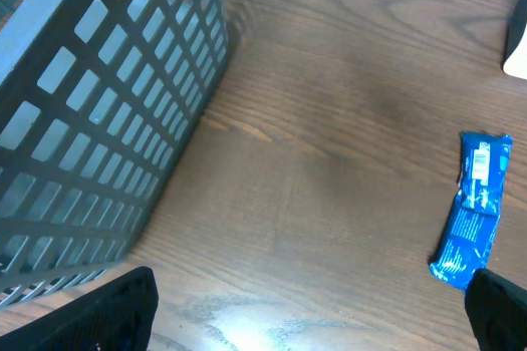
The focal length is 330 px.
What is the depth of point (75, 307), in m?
0.070
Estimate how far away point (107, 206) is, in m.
0.286
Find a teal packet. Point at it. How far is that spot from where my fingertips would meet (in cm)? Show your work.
Where the fingertips would meet: at (306, 286), depth: about 9.5 cm
Teal packet: at (475, 212), depth: about 37.6 cm
Forward = object depth - fingertip depth = 37.6 - 9.5 = 28.1 cm
Right of the fingertips: about 19.3 cm
Down from the fingertips: about 1.3 cm
Straight-line distance = sqrt(forward^2 + right^2 + down^2) = sqrt(28.1^2 + 19.3^2 + 1.3^2) = 34.1 cm
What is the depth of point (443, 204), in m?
0.402
